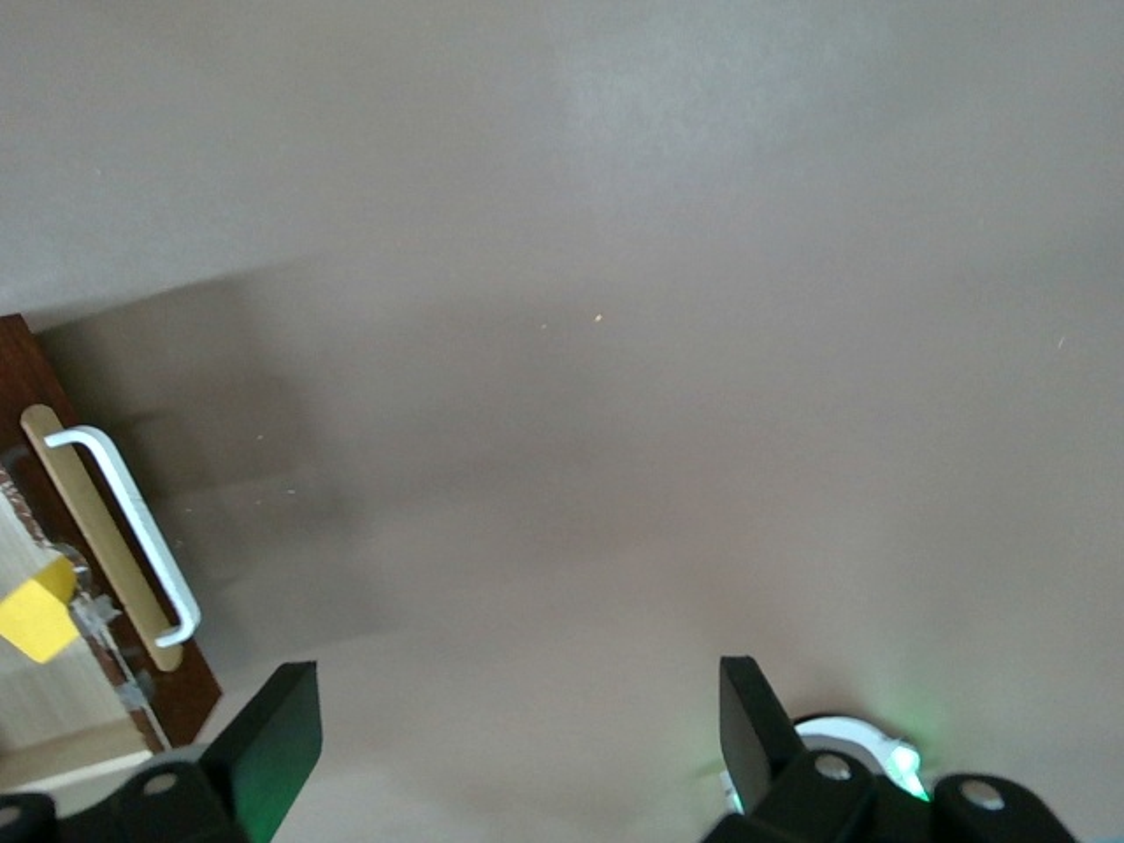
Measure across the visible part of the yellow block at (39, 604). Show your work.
Actual span ≈ 5.1 cm
Edge pixels: (23, 583), (69, 643)
Span in the image = sqrt((69 - 23)^2 + (643 - 583)^2) = 76 px
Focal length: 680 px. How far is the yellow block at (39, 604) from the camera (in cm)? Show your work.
Depth = focal length * actual span / span in the image = 680 * 5.1 / 76 = 45.6 cm
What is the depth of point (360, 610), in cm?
64.7
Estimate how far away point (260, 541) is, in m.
0.623
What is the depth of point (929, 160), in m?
0.522
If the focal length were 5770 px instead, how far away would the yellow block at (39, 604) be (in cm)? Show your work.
Depth = focal length * actual span / span in the image = 5770 * 5.1 / 76 = 387.2 cm
